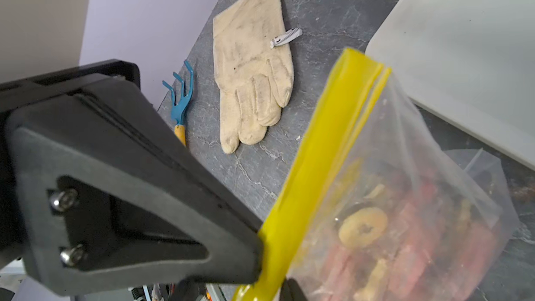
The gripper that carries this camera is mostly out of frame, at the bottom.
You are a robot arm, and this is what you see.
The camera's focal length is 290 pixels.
distance left right from fingers to the glove seen at x=252, y=73? Use cm. Reply in plain English. Approximately 2 centimeters to the right.
Looking down the gripper's axis, how far ahead of the tips is the glove seen at x=252, y=73? Use cm. Reply in plain English. Close to 33 centimeters.
